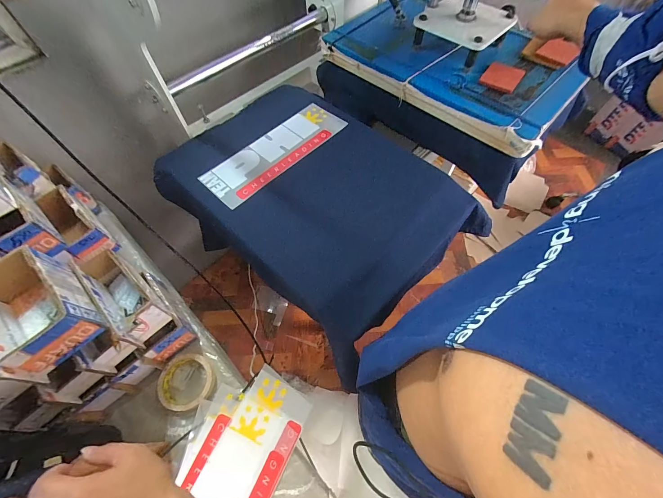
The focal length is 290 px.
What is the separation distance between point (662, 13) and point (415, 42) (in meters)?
0.508

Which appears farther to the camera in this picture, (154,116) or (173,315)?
(154,116)

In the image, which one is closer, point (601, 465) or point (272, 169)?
point (601, 465)

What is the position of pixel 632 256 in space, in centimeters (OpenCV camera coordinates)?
(16.4, 0.4, 15.9)

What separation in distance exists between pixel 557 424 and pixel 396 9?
1000 millimetres

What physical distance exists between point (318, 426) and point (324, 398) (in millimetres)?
74

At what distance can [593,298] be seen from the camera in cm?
15.4

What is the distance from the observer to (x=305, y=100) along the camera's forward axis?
2.440 ft

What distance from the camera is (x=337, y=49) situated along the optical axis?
79.8 cm

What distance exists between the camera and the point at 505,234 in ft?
5.232

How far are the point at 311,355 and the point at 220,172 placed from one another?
0.940m

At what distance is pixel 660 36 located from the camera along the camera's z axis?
329mm

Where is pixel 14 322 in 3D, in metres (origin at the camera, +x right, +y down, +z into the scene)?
(-0.474, 0.109, 0.434)

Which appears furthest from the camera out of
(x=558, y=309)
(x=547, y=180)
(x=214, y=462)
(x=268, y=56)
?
(x=547, y=180)

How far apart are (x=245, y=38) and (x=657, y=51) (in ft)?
3.982

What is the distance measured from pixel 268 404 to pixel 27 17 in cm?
90.0

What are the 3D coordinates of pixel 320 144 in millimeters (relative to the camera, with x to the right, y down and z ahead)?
(-26, -245, 681)

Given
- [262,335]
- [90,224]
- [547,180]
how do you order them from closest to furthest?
[90,224]
[262,335]
[547,180]

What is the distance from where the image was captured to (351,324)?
0.522 meters

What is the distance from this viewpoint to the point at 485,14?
68.9 cm

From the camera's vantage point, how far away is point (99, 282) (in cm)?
53.6

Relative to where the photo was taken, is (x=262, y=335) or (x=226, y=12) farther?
(x=262, y=335)

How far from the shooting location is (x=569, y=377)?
13.1 cm
